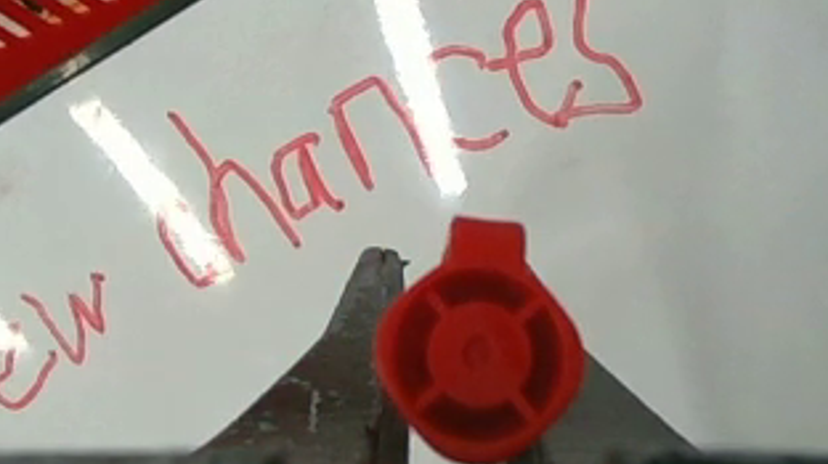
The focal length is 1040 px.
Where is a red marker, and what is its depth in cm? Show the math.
Position in the image: (481, 356)
Opposite edges: (422, 436), (536, 279)
Apparent size = √((536 − 422)² + (436 − 279)²) = 194 px
Actual size ≈ 1.4 cm
Depth = focal length × actual size ÷ apparent size = 1040 × 1.4 ÷ 194 = 7.5 cm
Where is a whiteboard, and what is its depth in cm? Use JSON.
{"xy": [717, 11], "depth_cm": 24.9}
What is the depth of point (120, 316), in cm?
29.6
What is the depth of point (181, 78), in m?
0.282
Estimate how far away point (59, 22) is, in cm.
40.4
